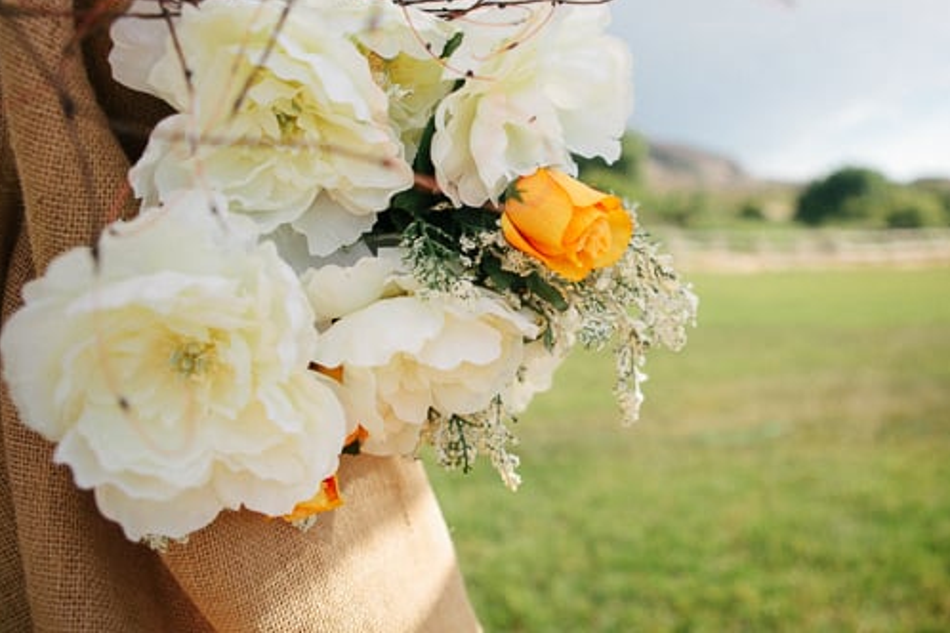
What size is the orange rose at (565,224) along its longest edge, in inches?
It's 2 inches long.
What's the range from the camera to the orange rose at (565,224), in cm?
52 centimeters, roughly.
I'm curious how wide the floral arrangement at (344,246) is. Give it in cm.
Approximately 28 centimeters.
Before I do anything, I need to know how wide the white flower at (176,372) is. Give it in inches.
Maybe 5 inches.
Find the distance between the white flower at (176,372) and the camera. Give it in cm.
About 52 centimeters.
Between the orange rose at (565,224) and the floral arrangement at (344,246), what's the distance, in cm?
approx 9 centimeters
